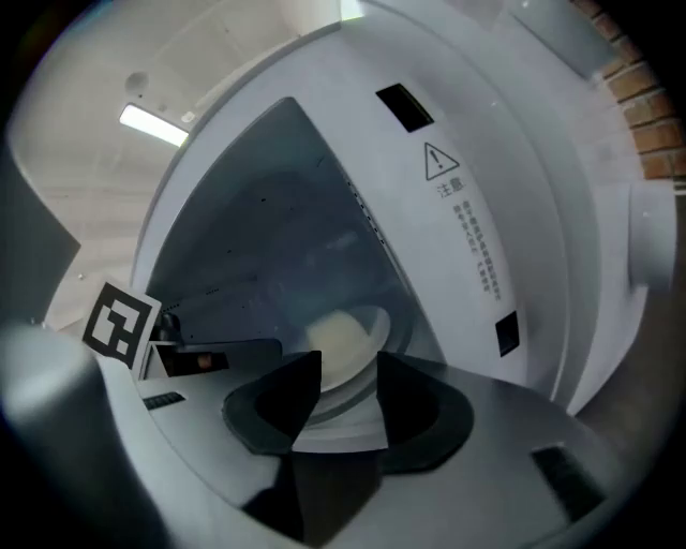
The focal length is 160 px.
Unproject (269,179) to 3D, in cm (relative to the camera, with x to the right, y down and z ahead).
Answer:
(-6.1, -7.6, 11.3)

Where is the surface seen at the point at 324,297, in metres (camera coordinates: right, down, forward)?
(-0.048, 0.057, 0.365)

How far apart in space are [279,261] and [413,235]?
354 millimetres

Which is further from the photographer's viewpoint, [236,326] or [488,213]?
[236,326]

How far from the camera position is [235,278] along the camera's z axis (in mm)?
299

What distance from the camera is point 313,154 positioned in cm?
10.1

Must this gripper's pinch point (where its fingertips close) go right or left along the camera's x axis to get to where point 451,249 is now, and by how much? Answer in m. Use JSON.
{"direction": "right", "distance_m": 0.043}

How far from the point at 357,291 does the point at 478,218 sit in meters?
0.306

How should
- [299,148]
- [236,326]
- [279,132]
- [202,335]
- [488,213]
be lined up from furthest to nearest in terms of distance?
[236,326] → [202,335] → [299,148] → [279,132] → [488,213]

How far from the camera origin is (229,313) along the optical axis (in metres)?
0.278

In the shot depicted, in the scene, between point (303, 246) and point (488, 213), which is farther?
point (303, 246)

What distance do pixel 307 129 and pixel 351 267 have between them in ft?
0.909

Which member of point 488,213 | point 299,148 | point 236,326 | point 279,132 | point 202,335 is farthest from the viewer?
point 236,326

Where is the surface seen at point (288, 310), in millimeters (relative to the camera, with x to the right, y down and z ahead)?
(-140, 94, 384)

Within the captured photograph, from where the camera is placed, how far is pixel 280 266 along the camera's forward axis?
0.362 metres

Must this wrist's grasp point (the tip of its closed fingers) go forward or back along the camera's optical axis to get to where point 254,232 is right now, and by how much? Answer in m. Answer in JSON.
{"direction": "forward", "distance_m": 0.118}

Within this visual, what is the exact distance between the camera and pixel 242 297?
0.315 m

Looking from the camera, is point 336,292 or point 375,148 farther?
point 336,292

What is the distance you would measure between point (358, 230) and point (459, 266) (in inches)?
10.88

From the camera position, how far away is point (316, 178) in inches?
5.72

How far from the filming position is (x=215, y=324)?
0.243m

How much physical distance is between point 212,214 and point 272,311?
1.017 feet

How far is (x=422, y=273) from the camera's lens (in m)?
0.052

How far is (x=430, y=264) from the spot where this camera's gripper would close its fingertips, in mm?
87

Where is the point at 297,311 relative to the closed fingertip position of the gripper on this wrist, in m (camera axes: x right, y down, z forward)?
(-0.110, 0.042, 0.275)

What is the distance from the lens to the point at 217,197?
0.087 m

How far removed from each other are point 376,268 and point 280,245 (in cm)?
20.7
